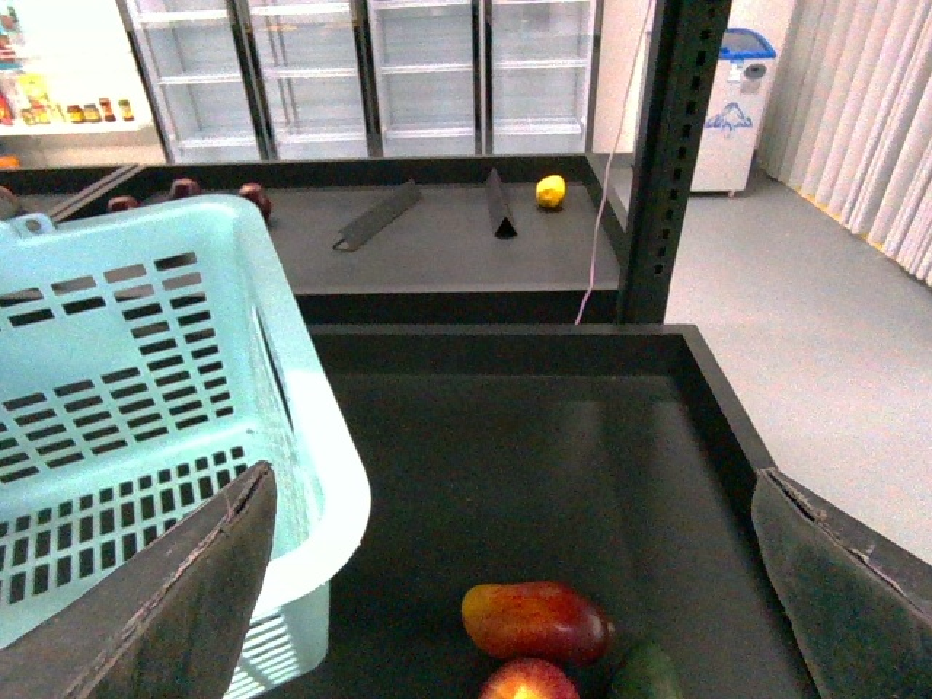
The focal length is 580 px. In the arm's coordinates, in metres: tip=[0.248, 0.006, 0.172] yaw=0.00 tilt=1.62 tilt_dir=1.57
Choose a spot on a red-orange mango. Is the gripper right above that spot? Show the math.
Red-orange mango: at (538, 622)
Spot straight below the gripper: below the picture
Error right in the picture: about 0.039 m
Error up in the picture: about 0.237 m
Picture right, in the arm's axes = (cos(yaw), sin(yaw)) = (cos(0.00), sin(0.00)) = (1.000, 0.000)
Picture up, in the arm's axes = (-sin(yaw), cos(yaw)) = (0.000, 1.000)
Move = error right * picture right + error up * picture up = 0.039 * (1.000, 0.000) + 0.237 * (0.000, 1.000) = (0.039, 0.237) m
Target = tip + move = (0.248, 0.006) + (0.039, 0.237) = (0.287, 0.243) m
Distance to move = sqrt(0.039^2 + 0.237^2) = 0.240 m
Lined up (within 0.02 m)? 0.240 >= 0.02, so no
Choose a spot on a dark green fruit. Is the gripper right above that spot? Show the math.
Dark green fruit: at (650, 674)
Spot straight below the gripper: below the picture
Error right in the picture: about 0.116 m
Error up in the picture: about 0.191 m
Picture right, in the arm's axes = (cos(yaw), sin(yaw)) = (cos(0.00), sin(0.00)) = (1.000, 0.000)
Picture up, in the arm's axes = (-sin(yaw), cos(yaw)) = (0.000, 1.000)
Move = error right * picture right + error up * picture up = 0.116 * (1.000, 0.000) + 0.191 * (0.000, 1.000) = (0.116, 0.191) m
Target = tip + move = (0.248, 0.006) + (0.116, 0.191) = (0.364, 0.197) m
Distance to move = sqrt(0.116^2 + 0.191^2) = 0.223 m
Lined up (within 0.02 m)? 0.223 >= 0.02, so no
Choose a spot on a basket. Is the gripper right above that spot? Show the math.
Basket: at (160, 407)
Spot straight below the gripper: below the picture
Error right in the picture: about -0.247 m
Error up in the picture: about 0.293 m
Picture right, in the arm's axes = (cos(yaw), sin(yaw)) = (cos(0.00), sin(0.00)) = (1.000, 0.000)
Picture up, in the arm's axes = (-sin(yaw), cos(yaw)) = (0.000, 1.000)
Move = error right * picture right + error up * picture up = -0.247 * (1.000, 0.000) + 0.293 * (0.000, 1.000) = (-0.247, 0.293) m
Target = tip + move = (0.248, 0.006) + (-0.247, 0.293) = (0.001, 0.299) m
Distance to move = sqrt((-0.247)^2 + 0.293^2) = 0.383 m
Lined up (within 0.02 m)? 0.383 >= 0.02, so no
